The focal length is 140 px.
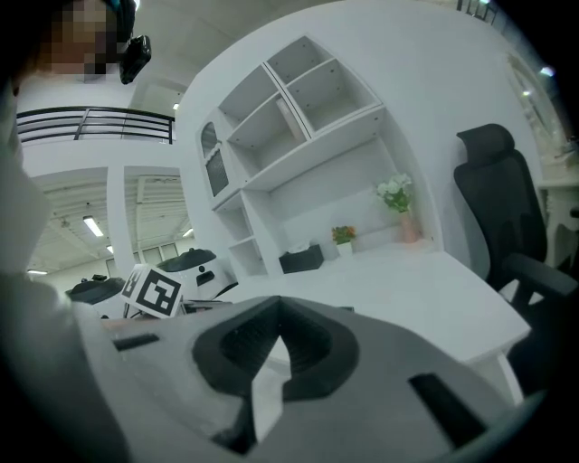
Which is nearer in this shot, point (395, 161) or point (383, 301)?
point (383, 301)

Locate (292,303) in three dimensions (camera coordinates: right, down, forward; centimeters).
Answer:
(0.7, 5.4, 9.4)

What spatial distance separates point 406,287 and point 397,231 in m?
0.374

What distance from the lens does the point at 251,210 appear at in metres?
0.681

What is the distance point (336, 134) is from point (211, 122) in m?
0.820

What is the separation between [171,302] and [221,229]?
2.392ft

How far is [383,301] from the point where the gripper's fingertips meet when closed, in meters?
0.298

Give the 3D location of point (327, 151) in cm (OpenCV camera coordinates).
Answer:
(19.5, -35.9, 54.9)

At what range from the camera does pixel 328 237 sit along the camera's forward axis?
720 millimetres

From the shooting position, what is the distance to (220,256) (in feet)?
4.249

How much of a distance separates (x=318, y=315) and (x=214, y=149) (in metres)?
0.935

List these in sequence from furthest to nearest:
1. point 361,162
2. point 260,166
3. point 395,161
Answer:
point 260,166
point 361,162
point 395,161

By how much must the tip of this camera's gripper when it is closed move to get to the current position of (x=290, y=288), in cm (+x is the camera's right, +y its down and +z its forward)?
(3.6, 18.0, 42.6)

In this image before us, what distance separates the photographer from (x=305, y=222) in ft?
2.538

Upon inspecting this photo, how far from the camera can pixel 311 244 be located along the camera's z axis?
30.52 inches

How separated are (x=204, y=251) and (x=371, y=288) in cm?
114.9

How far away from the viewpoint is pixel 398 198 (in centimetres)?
41.4

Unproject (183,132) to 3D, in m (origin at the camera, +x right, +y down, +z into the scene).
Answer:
(-1.379, -1.355, 1.372)

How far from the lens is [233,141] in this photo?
687mm

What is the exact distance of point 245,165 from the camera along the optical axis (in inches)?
29.00

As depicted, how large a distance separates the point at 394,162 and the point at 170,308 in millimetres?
842

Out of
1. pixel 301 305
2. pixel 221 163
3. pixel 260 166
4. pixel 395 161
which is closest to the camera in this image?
pixel 301 305

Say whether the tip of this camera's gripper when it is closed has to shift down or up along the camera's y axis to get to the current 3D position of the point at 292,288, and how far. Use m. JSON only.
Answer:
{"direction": "down", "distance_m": 0.177}

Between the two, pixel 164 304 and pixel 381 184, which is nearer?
pixel 164 304

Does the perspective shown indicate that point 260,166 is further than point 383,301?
Yes

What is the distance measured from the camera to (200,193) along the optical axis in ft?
4.249

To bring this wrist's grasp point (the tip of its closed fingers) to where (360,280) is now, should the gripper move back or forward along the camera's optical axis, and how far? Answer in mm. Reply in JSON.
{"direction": "forward", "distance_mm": 277}
